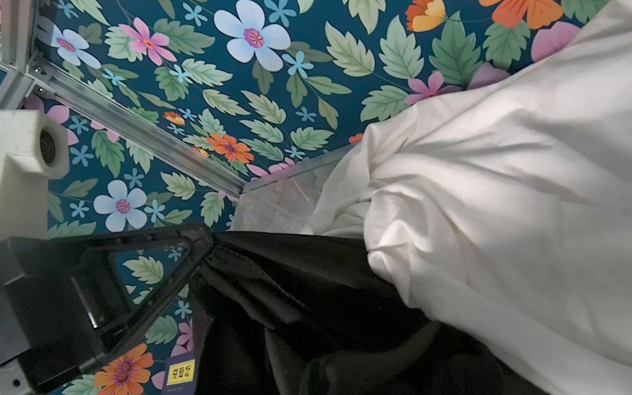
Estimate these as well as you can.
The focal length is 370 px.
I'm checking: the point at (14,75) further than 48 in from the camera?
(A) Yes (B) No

B

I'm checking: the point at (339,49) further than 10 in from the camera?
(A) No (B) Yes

B

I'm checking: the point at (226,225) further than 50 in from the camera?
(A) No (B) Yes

A

